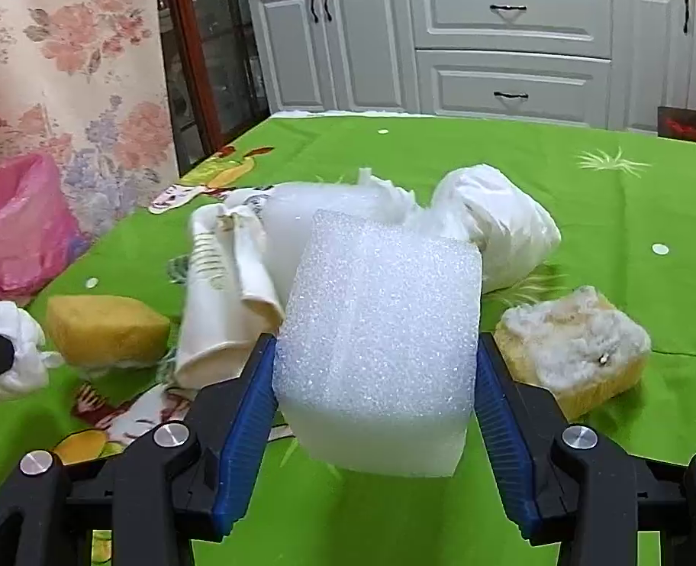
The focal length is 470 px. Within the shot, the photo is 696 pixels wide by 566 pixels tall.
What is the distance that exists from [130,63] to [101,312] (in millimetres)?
617

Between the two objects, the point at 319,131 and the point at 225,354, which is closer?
the point at 225,354

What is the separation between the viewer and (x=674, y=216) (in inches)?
11.12

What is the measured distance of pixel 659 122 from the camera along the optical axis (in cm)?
124.4

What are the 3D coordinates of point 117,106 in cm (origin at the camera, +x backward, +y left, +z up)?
(-66.4, 38.2, 27.6)

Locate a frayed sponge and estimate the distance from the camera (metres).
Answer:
[575,346], 0.180 metres

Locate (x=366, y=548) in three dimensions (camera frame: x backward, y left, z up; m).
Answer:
(-0.163, -0.006, -0.104)

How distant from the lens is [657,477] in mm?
69

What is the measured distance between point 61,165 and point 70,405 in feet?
1.545

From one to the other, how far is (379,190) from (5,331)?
19.9 centimetres

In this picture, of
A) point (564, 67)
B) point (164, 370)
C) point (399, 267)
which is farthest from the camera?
point (564, 67)

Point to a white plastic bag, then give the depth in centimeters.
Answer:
(498,216), 21.2 centimeters

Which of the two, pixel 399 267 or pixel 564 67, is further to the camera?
pixel 564 67

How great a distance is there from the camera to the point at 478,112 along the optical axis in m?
1.646

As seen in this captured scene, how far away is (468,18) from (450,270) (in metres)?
1.646

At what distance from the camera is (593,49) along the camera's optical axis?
50.50 inches

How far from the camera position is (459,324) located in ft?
0.379

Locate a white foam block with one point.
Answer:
(384, 338)

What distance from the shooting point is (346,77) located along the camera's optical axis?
5.956 feet

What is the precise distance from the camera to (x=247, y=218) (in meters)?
0.233
